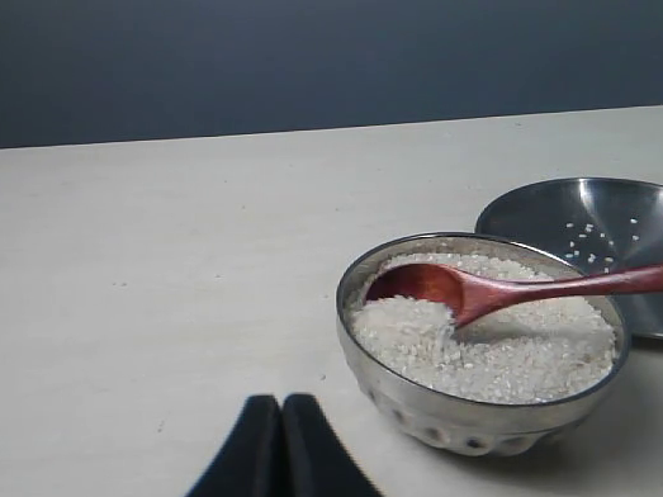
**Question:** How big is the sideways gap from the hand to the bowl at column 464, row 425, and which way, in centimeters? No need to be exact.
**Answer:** Right: 9 cm

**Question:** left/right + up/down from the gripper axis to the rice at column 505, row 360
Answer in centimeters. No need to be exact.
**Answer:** Right: 13 cm, down: 9 cm

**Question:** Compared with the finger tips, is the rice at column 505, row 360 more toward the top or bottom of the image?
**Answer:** Top

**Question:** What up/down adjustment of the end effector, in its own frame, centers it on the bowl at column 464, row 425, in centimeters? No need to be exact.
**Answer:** Down: 9 cm

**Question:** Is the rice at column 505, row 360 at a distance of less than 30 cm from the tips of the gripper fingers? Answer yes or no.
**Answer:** Yes

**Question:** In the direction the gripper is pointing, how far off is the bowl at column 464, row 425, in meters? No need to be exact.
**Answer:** 0.14 m

